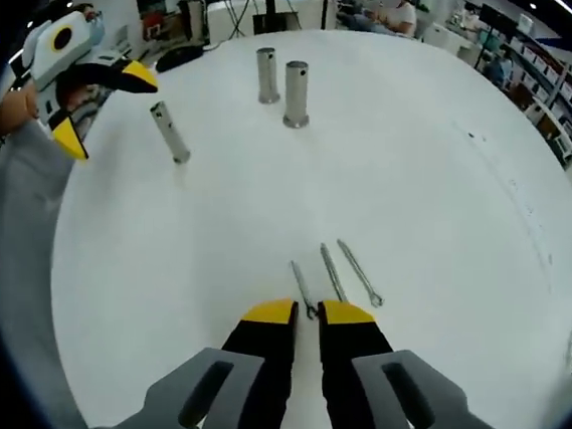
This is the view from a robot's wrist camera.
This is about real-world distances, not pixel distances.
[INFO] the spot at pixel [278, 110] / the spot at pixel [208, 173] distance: 10.6 centimeters
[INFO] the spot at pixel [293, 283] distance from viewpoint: 12.9 centimeters
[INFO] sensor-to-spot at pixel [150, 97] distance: 26.0 centimeters
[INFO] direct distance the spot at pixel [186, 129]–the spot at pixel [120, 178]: 9.4 centimeters
